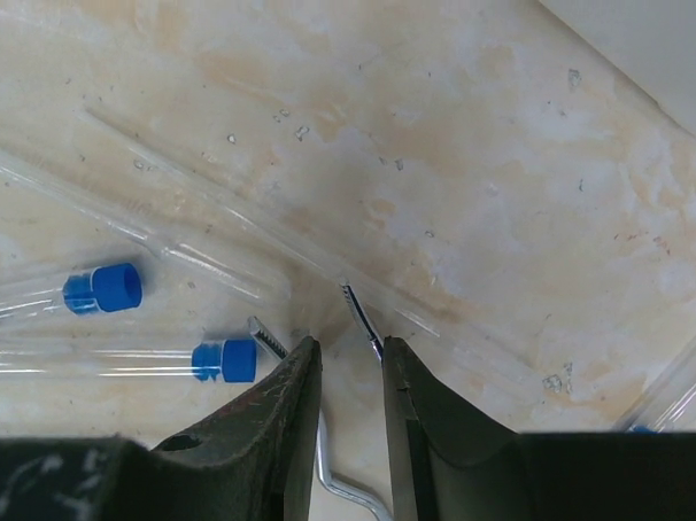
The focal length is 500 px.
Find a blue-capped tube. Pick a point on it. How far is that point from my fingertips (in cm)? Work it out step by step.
Where the fingertips would meet: at (353, 347), depth ≈ 14.9 cm
Blue-capped tube: at (100, 289), depth ≈ 13.0 cm
Ahead = object depth - fingertip depth = 13.0 - 14.9 = -1.9 cm
Right of the fingertips ≈ -6.6 cm
Down from the fingertips ≈ -1.8 cm
Distance = √(ahead² + right² + down²) = √((-1.9)² + (-6.6)² + (-1.8)²) = 7.1 cm
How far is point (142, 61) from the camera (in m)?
0.127
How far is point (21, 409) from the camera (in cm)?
14.9
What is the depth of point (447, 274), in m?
0.151
